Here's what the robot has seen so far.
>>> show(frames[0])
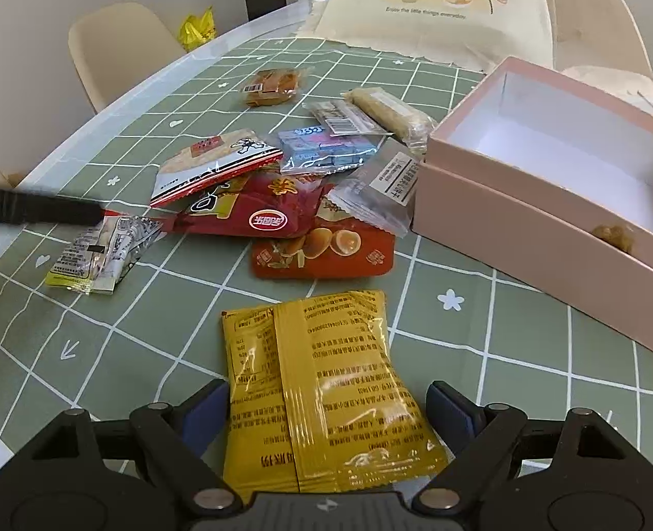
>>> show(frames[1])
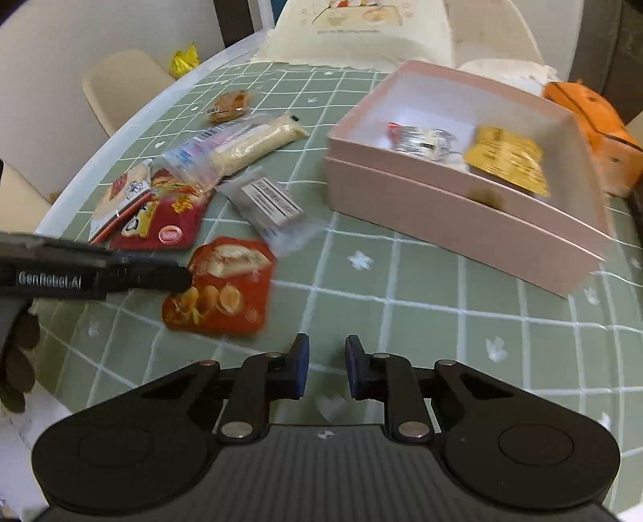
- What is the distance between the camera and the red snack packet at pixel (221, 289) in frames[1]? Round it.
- 17 cm.
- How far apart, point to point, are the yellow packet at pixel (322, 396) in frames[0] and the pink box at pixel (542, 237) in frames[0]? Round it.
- 13 cm.
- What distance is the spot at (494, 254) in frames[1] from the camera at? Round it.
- 18 cm.
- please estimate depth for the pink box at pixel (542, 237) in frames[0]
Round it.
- 17 cm.
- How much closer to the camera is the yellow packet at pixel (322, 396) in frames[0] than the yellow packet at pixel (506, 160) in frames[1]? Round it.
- 9 cm.
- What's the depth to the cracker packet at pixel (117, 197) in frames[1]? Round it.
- 24 cm.
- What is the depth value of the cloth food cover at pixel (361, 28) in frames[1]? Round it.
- 37 cm.
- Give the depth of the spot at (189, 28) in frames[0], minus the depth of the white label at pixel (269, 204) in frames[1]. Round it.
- 172 cm.
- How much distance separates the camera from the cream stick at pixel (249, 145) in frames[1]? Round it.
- 26 cm.
